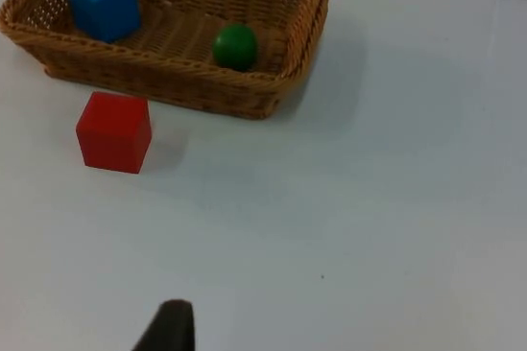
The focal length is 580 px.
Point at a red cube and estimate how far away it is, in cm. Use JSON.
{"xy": [115, 132], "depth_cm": 48.0}
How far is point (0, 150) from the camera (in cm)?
53.1
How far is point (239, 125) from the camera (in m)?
0.559
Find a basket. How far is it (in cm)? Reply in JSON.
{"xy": [163, 81], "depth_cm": 54.0}
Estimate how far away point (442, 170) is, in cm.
52.7
